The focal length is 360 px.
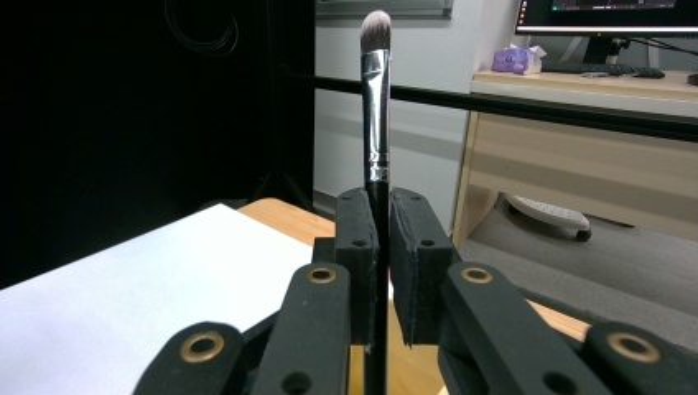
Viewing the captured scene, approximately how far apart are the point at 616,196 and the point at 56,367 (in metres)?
1.385

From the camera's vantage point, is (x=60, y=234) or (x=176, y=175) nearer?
(x=60, y=234)

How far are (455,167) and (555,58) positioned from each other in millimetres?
750

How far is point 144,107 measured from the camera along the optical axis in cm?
113.2

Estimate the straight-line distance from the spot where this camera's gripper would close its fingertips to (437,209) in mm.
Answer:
1445

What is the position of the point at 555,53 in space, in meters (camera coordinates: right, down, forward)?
(0.931, -0.646, 1.595)

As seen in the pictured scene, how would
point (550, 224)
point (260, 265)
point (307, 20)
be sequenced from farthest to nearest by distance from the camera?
point (550, 224) > point (307, 20) > point (260, 265)

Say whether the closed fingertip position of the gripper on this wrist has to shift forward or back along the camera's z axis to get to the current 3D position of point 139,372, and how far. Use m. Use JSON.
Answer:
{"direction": "forward", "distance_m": 0.181}

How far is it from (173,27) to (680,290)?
2034 mm

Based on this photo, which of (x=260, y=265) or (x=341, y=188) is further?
(x=341, y=188)

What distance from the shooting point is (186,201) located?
1352 mm

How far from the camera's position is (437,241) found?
2.98 inches

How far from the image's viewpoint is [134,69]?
1.085 metres

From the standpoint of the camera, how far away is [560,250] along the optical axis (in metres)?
1.576

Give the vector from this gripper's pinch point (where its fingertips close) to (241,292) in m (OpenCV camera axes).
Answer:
(-0.124, 0.096, 0.272)

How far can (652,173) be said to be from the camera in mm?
1046

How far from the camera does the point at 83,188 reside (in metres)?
1.058

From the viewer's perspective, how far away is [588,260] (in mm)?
1511

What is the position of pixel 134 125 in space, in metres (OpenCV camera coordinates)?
(-0.676, -0.225, 1.122)

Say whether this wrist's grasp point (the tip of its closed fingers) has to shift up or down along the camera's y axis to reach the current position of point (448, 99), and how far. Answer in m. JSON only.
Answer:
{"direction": "up", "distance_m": 0.282}

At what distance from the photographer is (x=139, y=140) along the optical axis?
1146 mm

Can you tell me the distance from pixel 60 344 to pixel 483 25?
4.321ft

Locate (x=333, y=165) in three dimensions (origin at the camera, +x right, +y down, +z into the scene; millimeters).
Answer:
(-74, -157, 1782)

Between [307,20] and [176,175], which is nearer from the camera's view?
[176,175]

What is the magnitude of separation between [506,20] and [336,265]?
155.4cm

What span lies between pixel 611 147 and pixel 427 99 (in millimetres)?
587

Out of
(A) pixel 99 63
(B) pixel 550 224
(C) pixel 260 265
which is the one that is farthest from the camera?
(B) pixel 550 224
